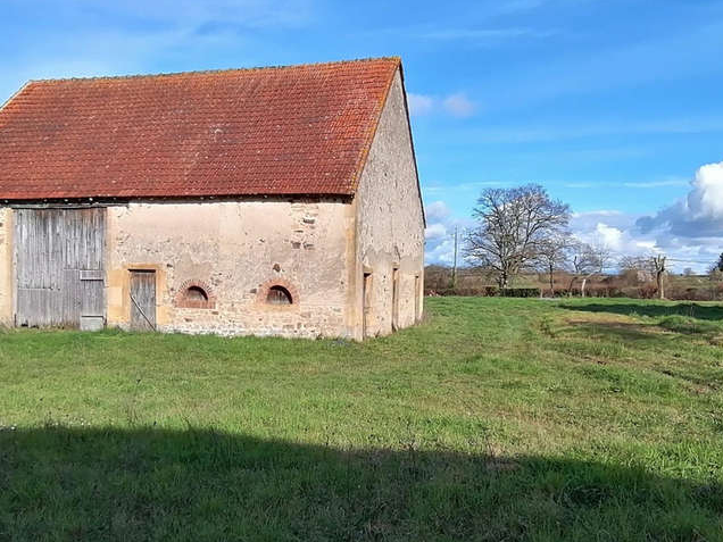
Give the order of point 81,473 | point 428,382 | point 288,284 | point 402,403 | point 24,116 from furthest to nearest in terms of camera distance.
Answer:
point 24,116
point 288,284
point 428,382
point 402,403
point 81,473

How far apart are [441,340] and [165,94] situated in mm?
11206

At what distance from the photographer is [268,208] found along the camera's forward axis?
14.1 meters

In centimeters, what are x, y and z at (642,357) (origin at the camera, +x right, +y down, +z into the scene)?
(545, 167, 1077)

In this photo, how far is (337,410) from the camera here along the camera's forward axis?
6807 millimetres

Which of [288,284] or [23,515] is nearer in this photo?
[23,515]

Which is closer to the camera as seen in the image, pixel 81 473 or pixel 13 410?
pixel 81 473

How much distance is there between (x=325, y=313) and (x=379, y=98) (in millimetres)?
6145

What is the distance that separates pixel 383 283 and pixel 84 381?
8.63 m

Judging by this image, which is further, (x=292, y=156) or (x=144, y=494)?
(x=292, y=156)

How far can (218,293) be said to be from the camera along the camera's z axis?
14417 millimetres

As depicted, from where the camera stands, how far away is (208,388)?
8.58 meters

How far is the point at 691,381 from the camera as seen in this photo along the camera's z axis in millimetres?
8326

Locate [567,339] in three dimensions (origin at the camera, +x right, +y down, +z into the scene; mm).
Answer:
(5042, 1666, 13695)

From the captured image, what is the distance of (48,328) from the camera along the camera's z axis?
51.0 feet

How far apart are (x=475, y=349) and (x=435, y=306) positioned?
47.0 feet

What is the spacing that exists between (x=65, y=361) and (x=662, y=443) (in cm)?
1031

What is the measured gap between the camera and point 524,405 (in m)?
7.03

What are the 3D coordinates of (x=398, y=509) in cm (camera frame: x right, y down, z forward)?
(26, 165, 393)

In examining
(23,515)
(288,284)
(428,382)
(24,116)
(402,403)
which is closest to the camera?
(23,515)

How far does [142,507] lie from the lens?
4.14 meters

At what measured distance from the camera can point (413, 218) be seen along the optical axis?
1974cm

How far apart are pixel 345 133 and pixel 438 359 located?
6.77 metres
